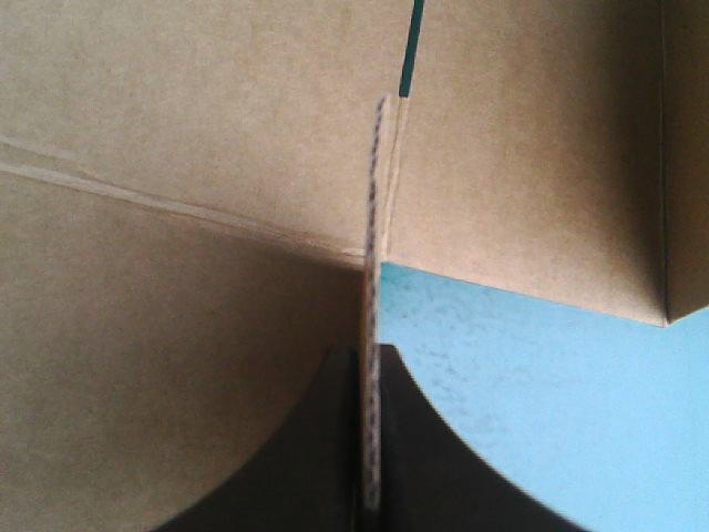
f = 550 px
**What depth would a depth sensor at the camera report for pixel column 440, row 451?
[1] 13.7 cm
[2] 7.8 cm**
2

**does pixel column 289, row 470 sit further than 10 cm away from the lens
[1] Yes
[2] No**
2

**Please report the distance between the lens and pixel column 250, row 474.
[1] 26.9 cm
[2] 14.0 cm
[3] 7.2 cm**
3

